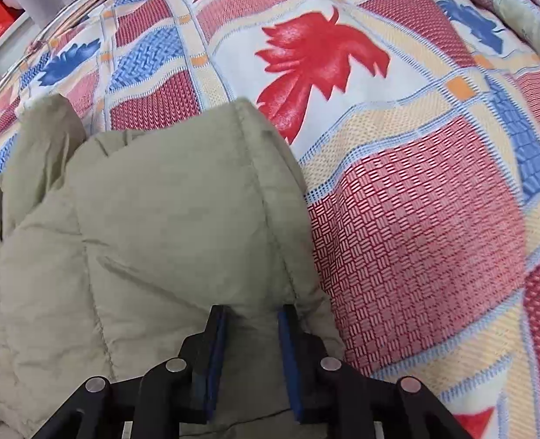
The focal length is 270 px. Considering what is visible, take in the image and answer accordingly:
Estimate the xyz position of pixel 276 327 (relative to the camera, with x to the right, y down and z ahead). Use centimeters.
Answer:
(0.3, 4.4, 10.3)

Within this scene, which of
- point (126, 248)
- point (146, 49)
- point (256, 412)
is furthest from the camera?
point (146, 49)

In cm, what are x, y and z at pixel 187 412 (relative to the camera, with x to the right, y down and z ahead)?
(-2.2, 5.2, 5.7)

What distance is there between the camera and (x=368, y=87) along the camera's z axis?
0.145 meters

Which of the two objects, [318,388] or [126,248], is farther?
[126,248]

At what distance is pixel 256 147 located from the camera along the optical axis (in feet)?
0.385

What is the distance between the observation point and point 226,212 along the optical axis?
4.32 inches

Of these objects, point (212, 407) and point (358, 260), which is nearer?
point (212, 407)

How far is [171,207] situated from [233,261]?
36 mm

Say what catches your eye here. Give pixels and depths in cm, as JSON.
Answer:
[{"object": "jacket", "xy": [154, 246], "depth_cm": 10.9}]

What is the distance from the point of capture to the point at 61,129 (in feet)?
0.548

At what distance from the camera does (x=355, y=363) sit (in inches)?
4.16

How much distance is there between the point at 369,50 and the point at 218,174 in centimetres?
14.8

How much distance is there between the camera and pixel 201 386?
6.5 centimetres

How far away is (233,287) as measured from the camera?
4.15 inches

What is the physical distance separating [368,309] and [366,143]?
84mm

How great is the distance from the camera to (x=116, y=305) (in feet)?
0.341

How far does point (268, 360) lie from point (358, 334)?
0.140ft
